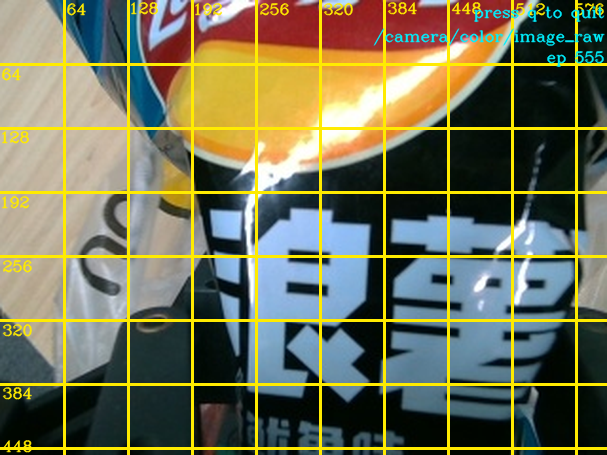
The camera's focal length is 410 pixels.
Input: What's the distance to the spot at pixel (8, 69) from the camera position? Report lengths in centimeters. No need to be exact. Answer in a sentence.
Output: The range from the camera to the spot at pixel (8, 69) is 34 cm.
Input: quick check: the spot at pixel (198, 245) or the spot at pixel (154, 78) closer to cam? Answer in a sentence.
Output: Between the spot at pixel (198, 245) and the spot at pixel (154, 78), the lens is nearest to the spot at pixel (154, 78).
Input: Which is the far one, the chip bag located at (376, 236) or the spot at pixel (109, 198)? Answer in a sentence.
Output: Comparing the chip bag located at (376, 236) with the spot at pixel (109, 198), the object at greater depth is the spot at pixel (109, 198).
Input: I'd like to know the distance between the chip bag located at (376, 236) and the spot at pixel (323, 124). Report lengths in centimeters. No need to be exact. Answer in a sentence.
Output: The direct distance between the chip bag located at (376, 236) and the spot at pixel (323, 124) works out to 2 cm.
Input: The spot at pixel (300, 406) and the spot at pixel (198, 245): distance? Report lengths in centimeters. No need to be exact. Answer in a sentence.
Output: The 3D distance between the spot at pixel (300, 406) and the spot at pixel (198, 245) comes to 20 cm.
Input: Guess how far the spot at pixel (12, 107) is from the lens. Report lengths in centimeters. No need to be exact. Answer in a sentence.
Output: The distance between the lens and the spot at pixel (12, 107) is 33 cm.
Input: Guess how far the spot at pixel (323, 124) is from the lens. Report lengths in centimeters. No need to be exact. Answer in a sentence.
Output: From where the picture was taken, the spot at pixel (323, 124) is about 6 cm away.
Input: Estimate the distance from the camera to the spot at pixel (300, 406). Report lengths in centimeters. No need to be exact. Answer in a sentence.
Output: The distance between the lens and the spot at pixel (300, 406) is 7 cm.
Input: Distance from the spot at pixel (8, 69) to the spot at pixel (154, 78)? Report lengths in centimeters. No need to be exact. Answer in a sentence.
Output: The Euclidean distance from the spot at pixel (154, 78) to the spot at pixel (8, 69) measures 37 cm.
